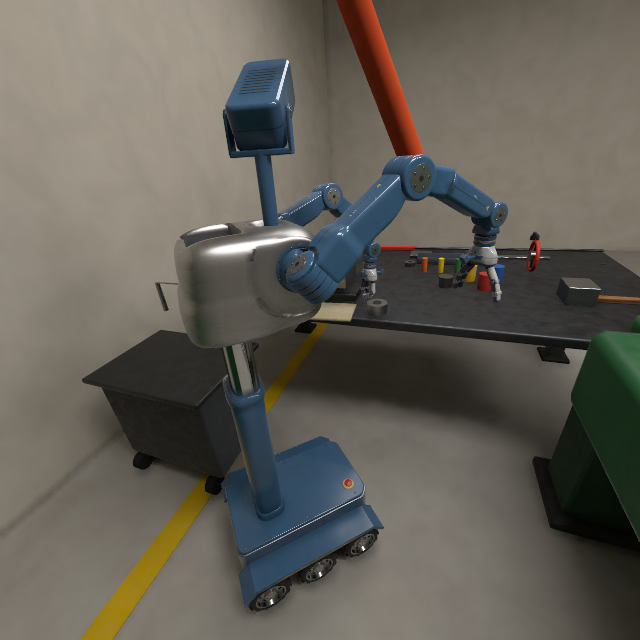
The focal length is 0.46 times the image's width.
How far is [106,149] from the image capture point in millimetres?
1821

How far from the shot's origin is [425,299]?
64.52 inches

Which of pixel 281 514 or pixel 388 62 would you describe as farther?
pixel 281 514

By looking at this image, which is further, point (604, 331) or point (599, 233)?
point (599, 233)

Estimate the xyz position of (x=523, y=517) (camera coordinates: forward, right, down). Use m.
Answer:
(1.408, 0.932, 0.904)

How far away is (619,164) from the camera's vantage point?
13.548ft

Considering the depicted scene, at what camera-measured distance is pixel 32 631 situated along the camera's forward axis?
46.59 inches

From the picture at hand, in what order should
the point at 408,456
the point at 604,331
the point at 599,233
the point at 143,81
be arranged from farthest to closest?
the point at 599,233 > the point at 143,81 > the point at 408,456 > the point at 604,331

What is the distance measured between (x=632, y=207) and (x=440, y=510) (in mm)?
5321

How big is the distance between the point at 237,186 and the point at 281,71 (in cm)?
243.8

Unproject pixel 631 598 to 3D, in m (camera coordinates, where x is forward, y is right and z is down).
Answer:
(1.134, 1.149, 1.027)

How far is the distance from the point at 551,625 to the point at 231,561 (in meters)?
1.231

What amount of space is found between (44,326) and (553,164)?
593.1 centimetres

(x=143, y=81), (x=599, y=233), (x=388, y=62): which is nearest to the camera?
(x=388, y=62)

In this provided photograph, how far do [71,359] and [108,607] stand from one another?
3.948ft

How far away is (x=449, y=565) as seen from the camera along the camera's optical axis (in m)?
1.268

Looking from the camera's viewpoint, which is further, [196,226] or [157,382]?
[196,226]

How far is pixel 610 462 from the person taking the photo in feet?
3.092

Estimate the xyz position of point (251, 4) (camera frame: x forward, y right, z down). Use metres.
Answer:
(2.945, -0.656, -3.021)

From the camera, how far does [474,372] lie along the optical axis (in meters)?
2.341

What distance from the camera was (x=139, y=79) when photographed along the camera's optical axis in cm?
197.1

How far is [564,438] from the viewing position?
1.415 m

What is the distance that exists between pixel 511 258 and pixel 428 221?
3452 mm
